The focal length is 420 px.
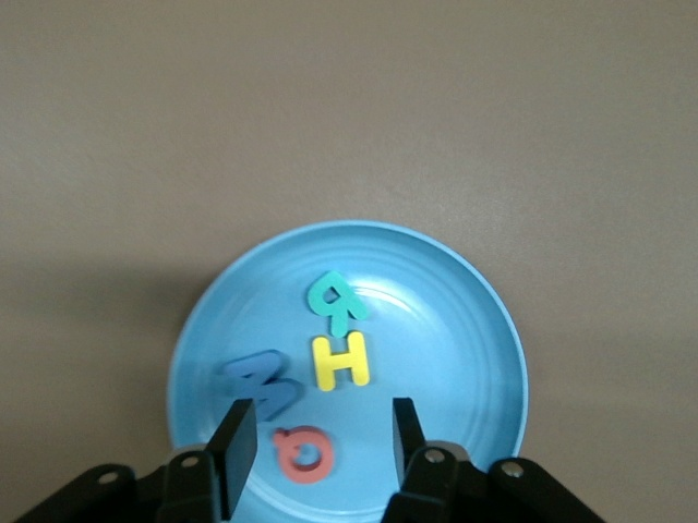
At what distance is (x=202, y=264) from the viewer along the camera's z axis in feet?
0.808

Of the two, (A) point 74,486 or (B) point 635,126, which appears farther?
(B) point 635,126

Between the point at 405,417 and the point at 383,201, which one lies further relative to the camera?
the point at 383,201

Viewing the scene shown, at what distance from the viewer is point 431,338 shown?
252 mm

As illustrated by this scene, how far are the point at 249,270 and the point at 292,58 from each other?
0.419 feet

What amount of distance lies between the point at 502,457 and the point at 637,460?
0.334 ft

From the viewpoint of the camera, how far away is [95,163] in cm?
24.1

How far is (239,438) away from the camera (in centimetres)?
13.4

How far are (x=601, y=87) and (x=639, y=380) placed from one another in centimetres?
18.7

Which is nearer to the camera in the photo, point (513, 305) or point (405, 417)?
point (405, 417)

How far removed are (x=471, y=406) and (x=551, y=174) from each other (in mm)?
150

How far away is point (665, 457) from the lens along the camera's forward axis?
0.882ft

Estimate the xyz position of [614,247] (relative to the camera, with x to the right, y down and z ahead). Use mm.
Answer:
(165, -10, 263)

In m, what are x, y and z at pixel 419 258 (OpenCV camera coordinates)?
(0.039, -0.003, 0.241)

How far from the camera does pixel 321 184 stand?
9.82 inches

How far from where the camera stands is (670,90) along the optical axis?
0.263 m

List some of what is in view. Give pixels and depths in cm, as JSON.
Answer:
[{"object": "blue plate", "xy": [458, 338], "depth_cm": 25.1}]

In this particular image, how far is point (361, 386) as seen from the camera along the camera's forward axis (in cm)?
25.0
